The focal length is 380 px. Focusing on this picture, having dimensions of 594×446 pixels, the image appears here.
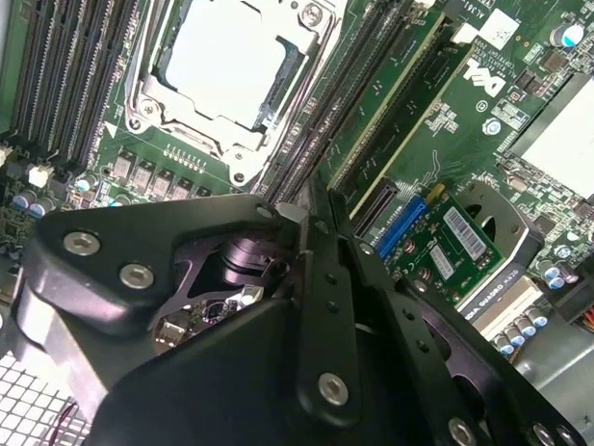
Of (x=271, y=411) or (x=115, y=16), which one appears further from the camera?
(x=115, y=16)

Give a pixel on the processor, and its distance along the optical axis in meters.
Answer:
(226,62), 0.162 meters

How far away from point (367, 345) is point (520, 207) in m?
0.153

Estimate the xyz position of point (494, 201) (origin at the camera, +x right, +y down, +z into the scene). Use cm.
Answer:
(7.9, -0.8, 15.2)

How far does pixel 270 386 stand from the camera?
6.7 centimetres

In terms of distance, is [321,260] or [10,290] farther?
[10,290]

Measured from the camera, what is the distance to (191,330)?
23.1 centimetres

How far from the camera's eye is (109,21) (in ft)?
0.525

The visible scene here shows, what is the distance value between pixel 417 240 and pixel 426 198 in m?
0.024

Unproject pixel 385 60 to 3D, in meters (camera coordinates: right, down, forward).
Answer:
(0.038, -0.070, 0.164)

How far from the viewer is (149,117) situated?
0.178 metres

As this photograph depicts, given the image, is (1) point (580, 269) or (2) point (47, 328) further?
(1) point (580, 269)

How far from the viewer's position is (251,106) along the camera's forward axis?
0.172m

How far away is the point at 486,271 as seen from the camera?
5.35 inches

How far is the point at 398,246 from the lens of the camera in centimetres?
19.7

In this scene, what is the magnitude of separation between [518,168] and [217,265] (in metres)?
0.159

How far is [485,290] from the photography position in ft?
0.461

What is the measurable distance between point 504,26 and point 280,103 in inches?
3.94
